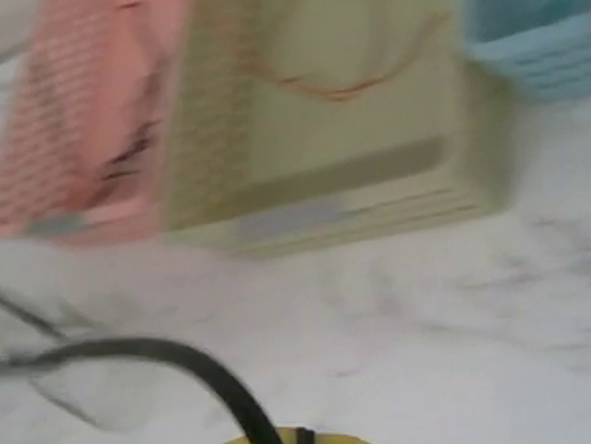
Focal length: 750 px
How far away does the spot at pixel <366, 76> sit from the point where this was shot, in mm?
510
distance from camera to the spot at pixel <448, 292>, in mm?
426
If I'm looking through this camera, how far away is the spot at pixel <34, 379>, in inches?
25.2
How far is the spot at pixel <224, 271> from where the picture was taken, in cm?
54.1
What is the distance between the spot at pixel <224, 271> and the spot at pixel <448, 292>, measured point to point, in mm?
180
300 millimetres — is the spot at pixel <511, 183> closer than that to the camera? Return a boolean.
false
